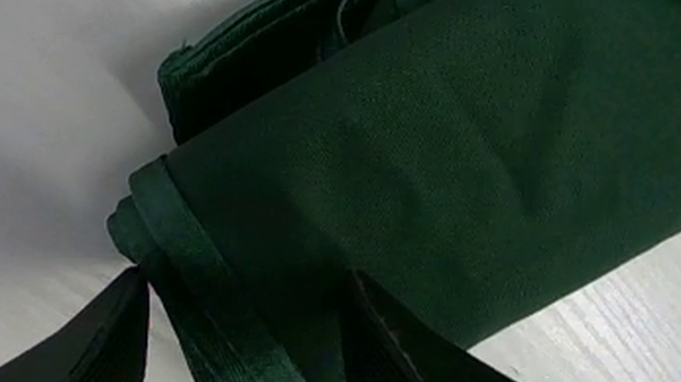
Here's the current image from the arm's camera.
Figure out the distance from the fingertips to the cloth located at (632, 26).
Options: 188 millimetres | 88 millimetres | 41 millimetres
88 millimetres

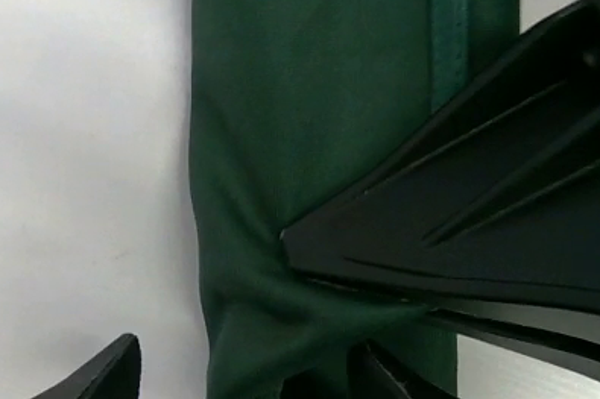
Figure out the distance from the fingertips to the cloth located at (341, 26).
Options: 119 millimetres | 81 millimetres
81 millimetres

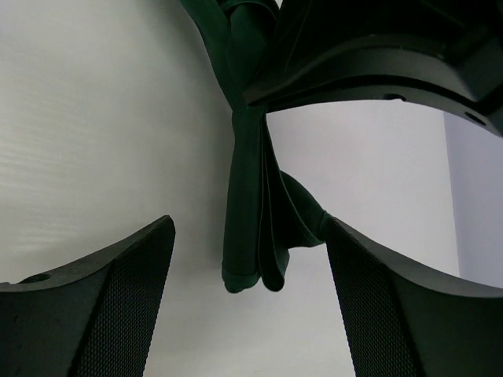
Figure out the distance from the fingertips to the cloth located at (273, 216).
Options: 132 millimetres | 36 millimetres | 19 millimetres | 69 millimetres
36 millimetres

